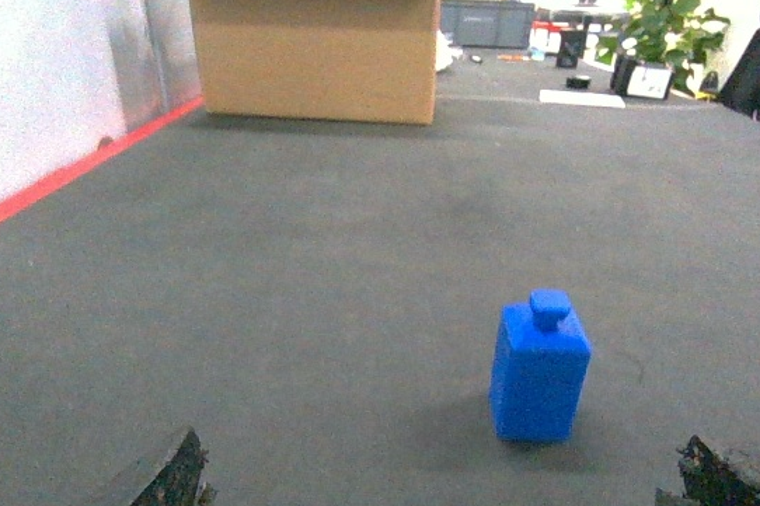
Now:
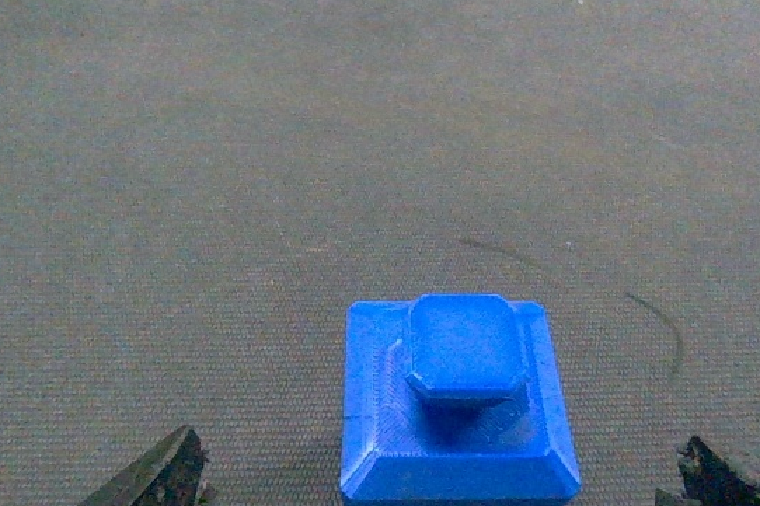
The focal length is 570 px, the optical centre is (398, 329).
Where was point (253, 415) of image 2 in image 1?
[454, 375]
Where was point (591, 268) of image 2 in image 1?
[608, 331]
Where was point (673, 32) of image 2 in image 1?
[646, 235]
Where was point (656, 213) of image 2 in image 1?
[641, 311]
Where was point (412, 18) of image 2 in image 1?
[494, 226]
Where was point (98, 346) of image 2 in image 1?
[373, 350]
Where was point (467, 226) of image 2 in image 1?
hidden
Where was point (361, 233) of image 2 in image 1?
[489, 314]
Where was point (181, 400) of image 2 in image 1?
[419, 369]
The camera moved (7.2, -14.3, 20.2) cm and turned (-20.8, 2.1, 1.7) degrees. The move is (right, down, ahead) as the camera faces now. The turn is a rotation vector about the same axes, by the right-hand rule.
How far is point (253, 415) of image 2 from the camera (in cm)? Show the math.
Same point in image 1: (454, 375)
Lens distortion: small
Without the rotation = (454, 375) rotated by (20.8, -2.1, -1.7) degrees = (433, 162)
Parallax in y = 162 - 415 = -253 px
Pixels from centre = 162 - 329 = -167 px
Depth = (focal length × move down - pixels from centre × move ahead) / parallax = (570 × (-14.3) - (-167) × 20.2) / (-253) = (-8151 - (-3373.4)) / (-253) = -4777.6 / (-253) = 18.9 cm
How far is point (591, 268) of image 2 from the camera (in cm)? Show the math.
Same point in image 1: (608, 331)
Lens distortion: small
Without the rotation = (608, 331) rotated by (20.8, -2.1, -1.7) degrees = (595, 110)
Parallax in y = 110 - 268 = -158 px
Pixels from centre = 110 - 329 = -219 px
Depth = (focal length × move down - pixels from centre × move ahead) / parallax = (570 × (-14.3) - (-219) × 20.2) / (-158) = (-8151 - (-4423.8)) / (-158) = -3727.2 / (-158) = 23.6 cm
